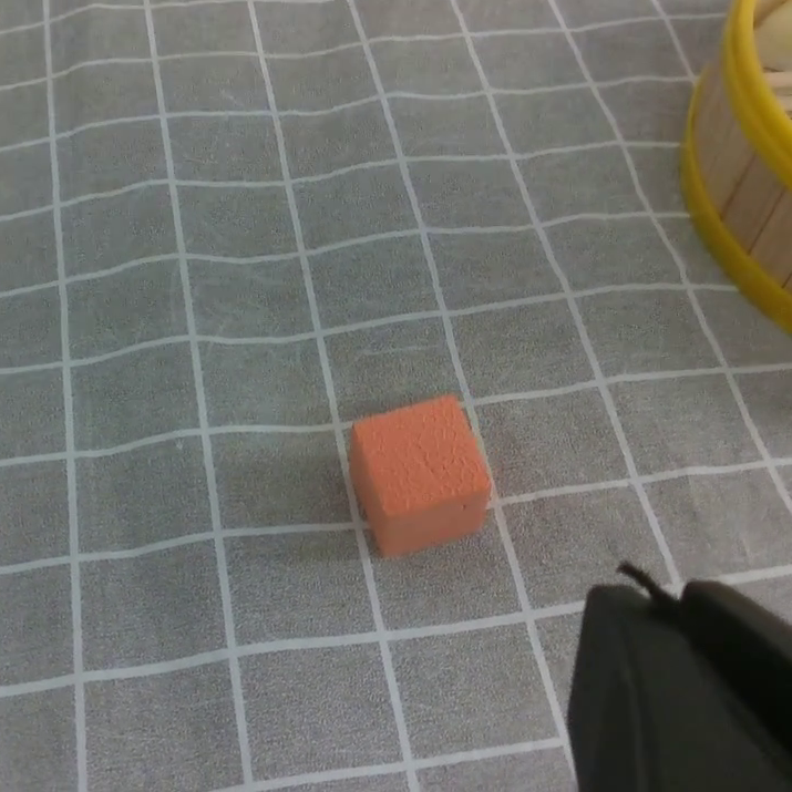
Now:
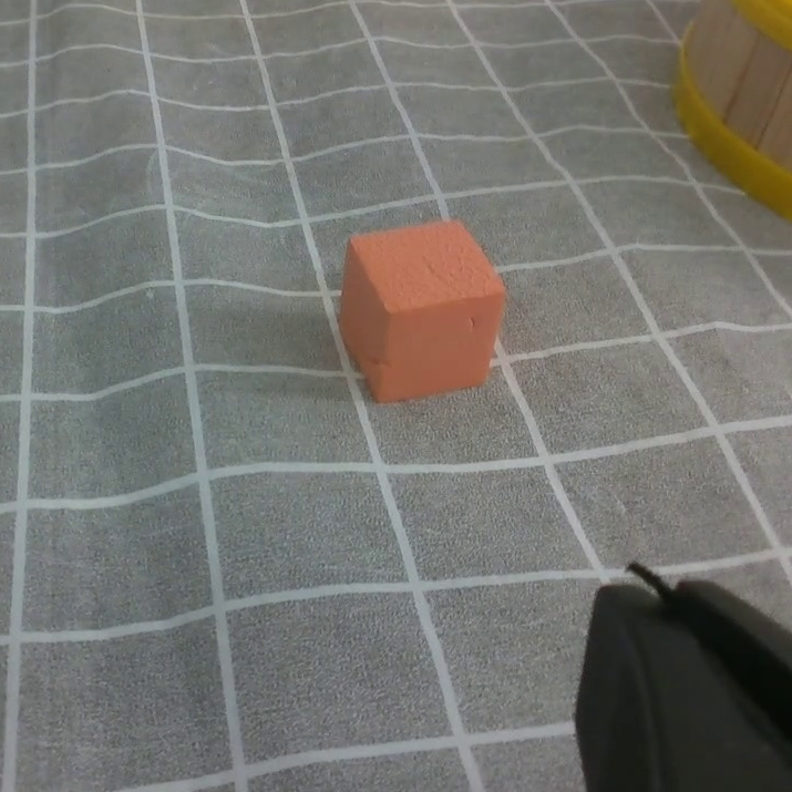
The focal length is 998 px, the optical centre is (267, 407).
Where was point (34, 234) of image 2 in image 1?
[69, 362]
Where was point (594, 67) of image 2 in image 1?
[604, 124]
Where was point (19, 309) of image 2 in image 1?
[62, 457]
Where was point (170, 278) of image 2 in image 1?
[196, 426]
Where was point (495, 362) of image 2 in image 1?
[489, 505]
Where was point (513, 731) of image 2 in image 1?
out of view
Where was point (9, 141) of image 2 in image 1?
[39, 247]
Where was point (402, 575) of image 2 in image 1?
[398, 754]
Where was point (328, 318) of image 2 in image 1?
[340, 457]
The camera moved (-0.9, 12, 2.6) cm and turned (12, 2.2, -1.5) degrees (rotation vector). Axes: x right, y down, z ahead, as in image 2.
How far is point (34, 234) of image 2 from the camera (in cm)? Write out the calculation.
Same point in image 1: (69, 362)
Lens distortion: small
With the camera's turn undone = (69, 362) rotated by (-12, -2.2, 1.5) degrees = (25, 567)
Disparity in y = 567 - 234 = 333 px
Pixels from centre = 567 - 407 = 160 px
Depth = (focal length * move down - pixels from centre * move ahead) / disparity = (998 * 12 - 160 * 2.6) / 333 = (11976 - 416) / 333 = 11560 / 333 = 34.7 cm
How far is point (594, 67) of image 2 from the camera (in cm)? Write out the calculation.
Same point in image 1: (604, 124)
Lens distortion: small
With the camera's turn undone = (604, 124) rotated by (-12, -2.2, 1.5) degrees = (555, 350)
Disparity in y = 350 - 67 = 283 px
Pixels from centre = 350 - 407 = -57 px
Depth = (focal length * move down - pixels from centre * move ahead) / disparity = (998 * 12 - (-57) * 2.6) / 283 = (11976 - (-148.2)) / 283 = 12124.2 / 283 = 42.8 cm
